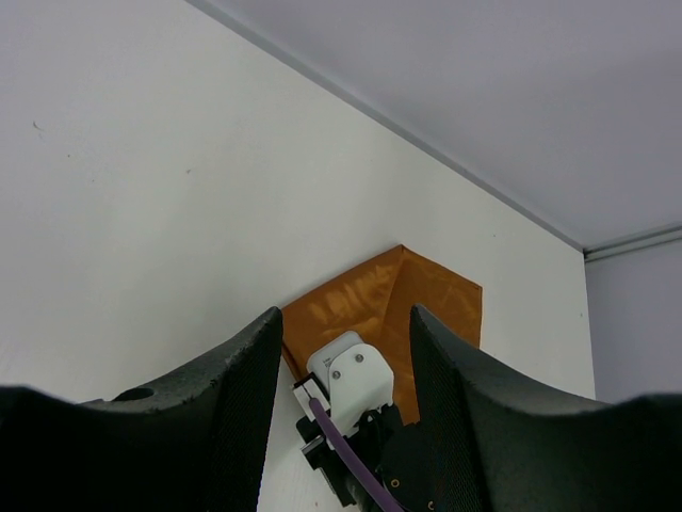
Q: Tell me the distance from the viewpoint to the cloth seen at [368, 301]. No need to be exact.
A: 507 millimeters
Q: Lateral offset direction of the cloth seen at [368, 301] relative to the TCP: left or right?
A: Right
